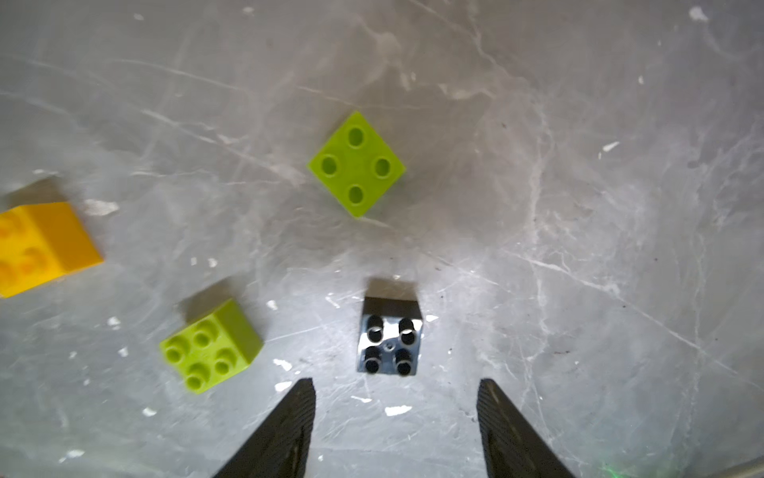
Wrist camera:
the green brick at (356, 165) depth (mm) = 121
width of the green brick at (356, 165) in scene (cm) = 3.2
